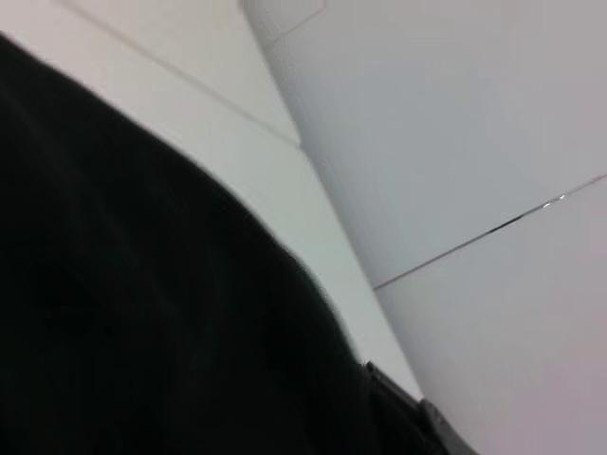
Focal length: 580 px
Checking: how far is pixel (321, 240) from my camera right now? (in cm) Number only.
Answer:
58.1
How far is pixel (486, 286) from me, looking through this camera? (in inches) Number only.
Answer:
25.3
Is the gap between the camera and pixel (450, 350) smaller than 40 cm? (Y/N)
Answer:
N.
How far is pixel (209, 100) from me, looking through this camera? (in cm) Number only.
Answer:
48.1
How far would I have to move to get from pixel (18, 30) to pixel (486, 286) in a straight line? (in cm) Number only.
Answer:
52.2
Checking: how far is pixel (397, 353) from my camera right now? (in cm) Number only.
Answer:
63.5
